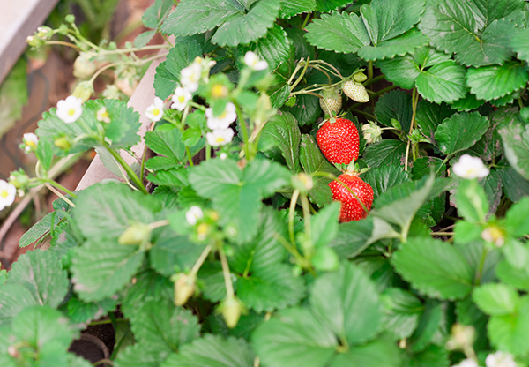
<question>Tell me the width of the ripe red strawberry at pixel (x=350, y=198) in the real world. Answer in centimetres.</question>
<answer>Something like 3.4 cm.</answer>
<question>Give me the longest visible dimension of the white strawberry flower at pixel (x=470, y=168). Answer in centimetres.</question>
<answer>Roughly 2.2 cm at its longest.</answer>
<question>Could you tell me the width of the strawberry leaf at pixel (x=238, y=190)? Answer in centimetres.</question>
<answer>Approximately 6.1 cm.</answer>
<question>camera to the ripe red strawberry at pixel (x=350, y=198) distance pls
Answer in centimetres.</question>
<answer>It's 45.3 cm away.</answer>
